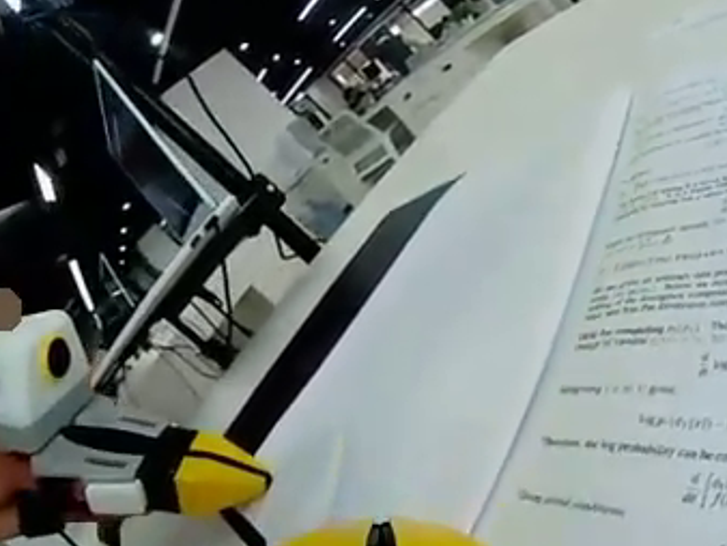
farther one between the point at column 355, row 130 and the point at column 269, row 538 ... point at column 355, row 130
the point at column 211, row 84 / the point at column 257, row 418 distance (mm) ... 4875
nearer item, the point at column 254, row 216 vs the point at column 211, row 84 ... point at column 254, row 216
